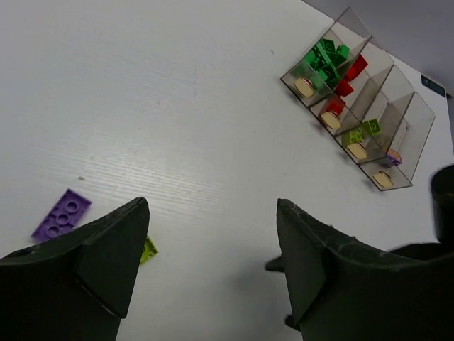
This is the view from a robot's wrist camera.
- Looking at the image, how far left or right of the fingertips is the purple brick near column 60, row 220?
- left by 178 mm
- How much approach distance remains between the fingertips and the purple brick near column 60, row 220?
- ~74 mm
